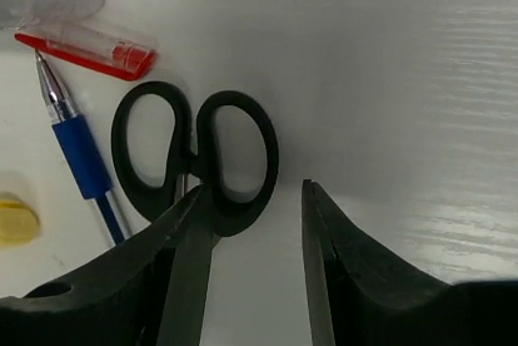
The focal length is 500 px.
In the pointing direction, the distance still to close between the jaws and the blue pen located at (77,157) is 2.3 cm.
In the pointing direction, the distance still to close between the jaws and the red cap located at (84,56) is 4.3 cm.
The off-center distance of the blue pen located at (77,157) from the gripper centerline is 6.3 cm to the left.
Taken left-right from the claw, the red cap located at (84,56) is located 5.8 cm to the left.
